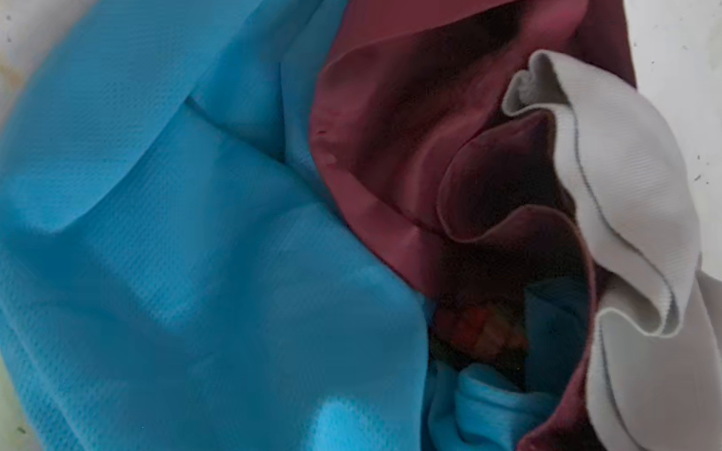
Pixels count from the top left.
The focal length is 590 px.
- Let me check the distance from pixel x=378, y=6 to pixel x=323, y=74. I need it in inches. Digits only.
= 1.1
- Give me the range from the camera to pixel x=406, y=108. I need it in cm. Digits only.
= 19.9
